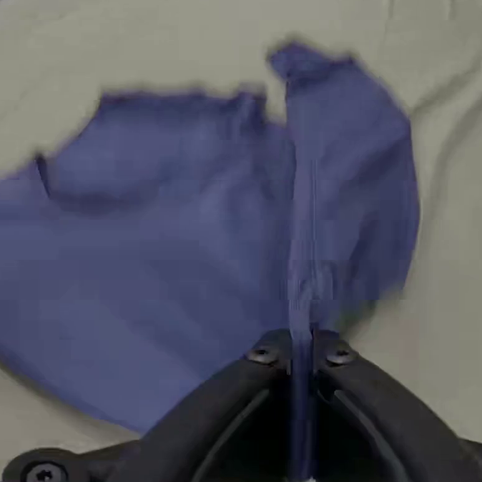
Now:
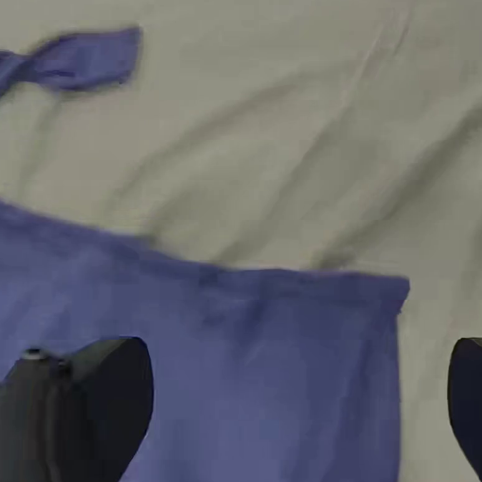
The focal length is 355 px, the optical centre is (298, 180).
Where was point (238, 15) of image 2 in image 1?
[260, 50]
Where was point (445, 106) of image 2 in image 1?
[408, 91]
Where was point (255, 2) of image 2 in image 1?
[270, 43]
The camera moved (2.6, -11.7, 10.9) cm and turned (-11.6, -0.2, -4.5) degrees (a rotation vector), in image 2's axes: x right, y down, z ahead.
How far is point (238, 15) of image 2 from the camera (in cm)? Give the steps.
Match in image 1: (260, 50)
Lens distortion: too large to triangulate
Depth ≈ 33.3 cm
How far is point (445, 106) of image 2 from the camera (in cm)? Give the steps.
Match in image 1: (408, 91)
Lens distortion: too large to triangulate
Depth ≈ 27.7 cm
